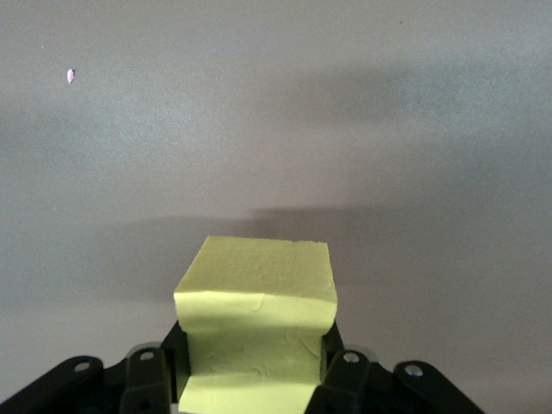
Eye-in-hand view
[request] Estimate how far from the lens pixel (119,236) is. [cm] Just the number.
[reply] 24
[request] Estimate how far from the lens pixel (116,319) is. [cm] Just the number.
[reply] 26
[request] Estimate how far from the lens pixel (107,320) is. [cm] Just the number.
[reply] 26
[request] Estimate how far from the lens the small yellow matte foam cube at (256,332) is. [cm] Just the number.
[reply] 13
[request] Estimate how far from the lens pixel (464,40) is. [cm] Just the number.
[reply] 21
